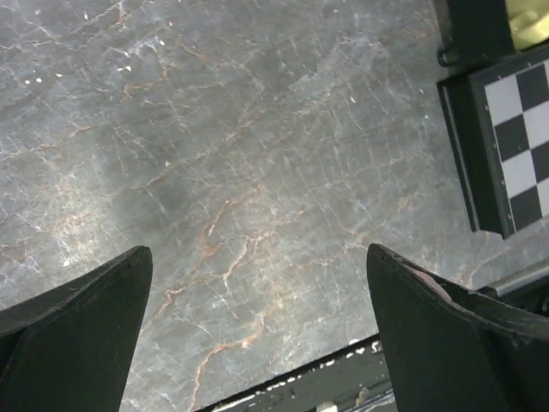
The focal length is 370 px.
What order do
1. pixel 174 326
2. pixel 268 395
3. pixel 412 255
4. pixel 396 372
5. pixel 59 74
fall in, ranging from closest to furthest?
pixel 396 372 < pixel 59 74 < pixel 174 326 < pixel 268 395 < pixel 412 255

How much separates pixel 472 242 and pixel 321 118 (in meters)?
0.213

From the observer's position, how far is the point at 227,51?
29.1 centimetres

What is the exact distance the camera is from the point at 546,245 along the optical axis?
0.430 meters

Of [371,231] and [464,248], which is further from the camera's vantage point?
[464,248]

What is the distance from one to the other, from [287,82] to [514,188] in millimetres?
235

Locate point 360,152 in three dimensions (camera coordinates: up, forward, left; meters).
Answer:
(0.048, 0.340, -0.077)

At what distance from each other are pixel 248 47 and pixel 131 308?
0.777 feet

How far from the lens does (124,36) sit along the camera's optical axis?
0.267 meters

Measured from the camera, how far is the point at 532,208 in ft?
1.195

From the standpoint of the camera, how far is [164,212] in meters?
0.291

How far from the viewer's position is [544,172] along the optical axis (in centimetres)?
36.3

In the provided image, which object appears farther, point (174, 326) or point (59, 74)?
point (174, 326)

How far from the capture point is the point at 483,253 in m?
0.402

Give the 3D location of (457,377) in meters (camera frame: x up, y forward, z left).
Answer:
(-0.037, 0.081, -0.040)

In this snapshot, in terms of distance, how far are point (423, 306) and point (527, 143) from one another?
331 millimetres

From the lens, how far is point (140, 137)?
27.9 centimetres

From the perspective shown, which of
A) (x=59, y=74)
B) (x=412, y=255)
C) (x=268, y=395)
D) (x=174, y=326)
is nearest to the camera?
(x=59, y=74)

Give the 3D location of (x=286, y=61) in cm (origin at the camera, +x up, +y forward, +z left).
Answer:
(11.8, 30.7, -0.9)

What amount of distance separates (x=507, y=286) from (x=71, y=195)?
444 millimetres

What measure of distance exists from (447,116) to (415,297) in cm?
30.7

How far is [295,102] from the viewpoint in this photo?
31.4 cm
